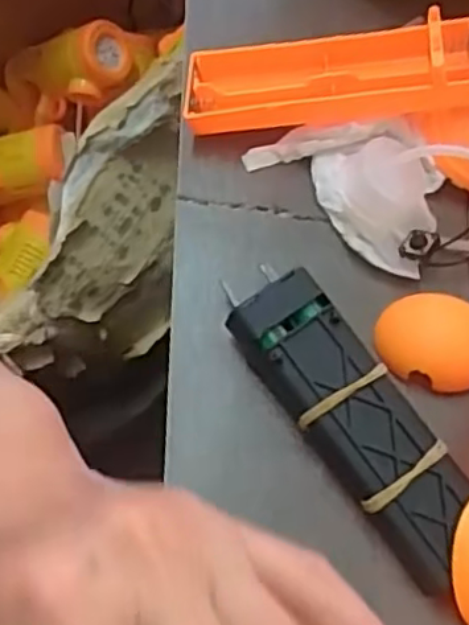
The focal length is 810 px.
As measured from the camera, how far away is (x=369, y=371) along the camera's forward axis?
10.51 inches

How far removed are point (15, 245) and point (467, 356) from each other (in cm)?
49.1

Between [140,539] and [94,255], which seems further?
[94,255]

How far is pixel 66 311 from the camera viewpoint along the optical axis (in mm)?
427

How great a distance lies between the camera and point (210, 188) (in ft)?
1.024

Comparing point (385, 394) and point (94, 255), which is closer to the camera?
point (385, 394)

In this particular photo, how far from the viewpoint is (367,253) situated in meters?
0.301

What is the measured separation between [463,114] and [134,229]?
21.5 centimetres

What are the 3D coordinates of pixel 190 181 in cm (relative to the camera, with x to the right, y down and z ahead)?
(-1.7, -5.1, 31.1)

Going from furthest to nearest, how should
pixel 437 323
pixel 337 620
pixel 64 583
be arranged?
pixel 437 323 > pixel 337 620 > pixel 64 583

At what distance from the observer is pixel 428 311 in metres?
0.290

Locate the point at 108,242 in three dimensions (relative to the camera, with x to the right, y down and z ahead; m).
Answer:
(-0.070, -0.039, 0.445)

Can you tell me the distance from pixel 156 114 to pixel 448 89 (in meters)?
0.215

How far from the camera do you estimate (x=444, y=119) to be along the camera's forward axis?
30.0cm

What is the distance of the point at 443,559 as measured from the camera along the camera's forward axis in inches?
10.06

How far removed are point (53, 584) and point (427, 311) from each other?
176mm

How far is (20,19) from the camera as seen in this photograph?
759 millimetres

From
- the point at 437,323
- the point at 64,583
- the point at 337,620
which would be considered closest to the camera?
the point at 64,583

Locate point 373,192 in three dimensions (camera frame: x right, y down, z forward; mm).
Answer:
(49, -42, 281)

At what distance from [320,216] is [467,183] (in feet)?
0.188

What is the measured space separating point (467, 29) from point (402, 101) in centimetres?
3.9

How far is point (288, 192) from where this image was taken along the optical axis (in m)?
0.313

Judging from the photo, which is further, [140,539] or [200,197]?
[200,197]
